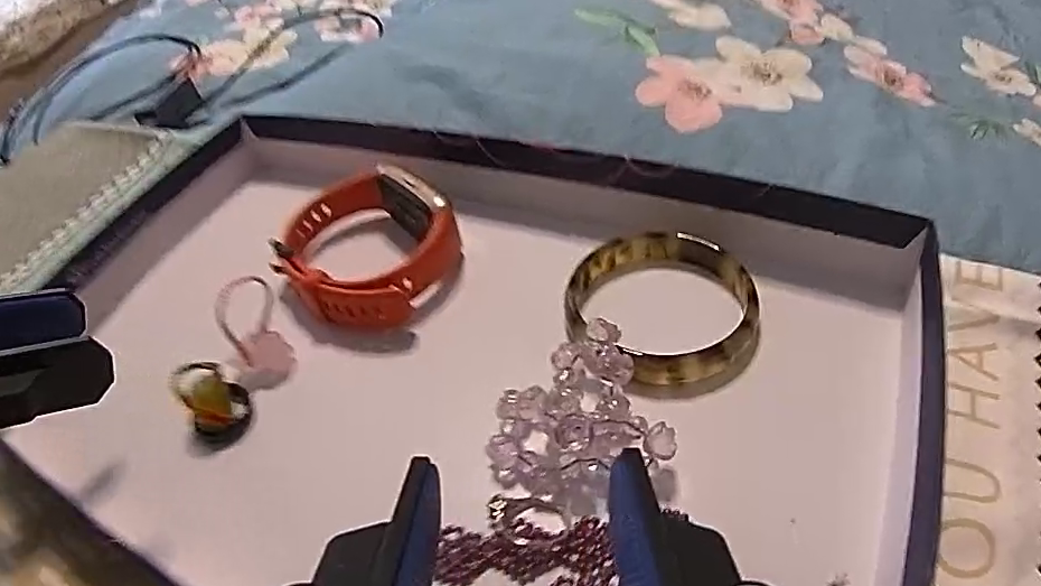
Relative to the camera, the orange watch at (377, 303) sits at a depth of 21.8 centimetres.
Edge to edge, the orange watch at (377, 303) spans 6.0 centimetres.
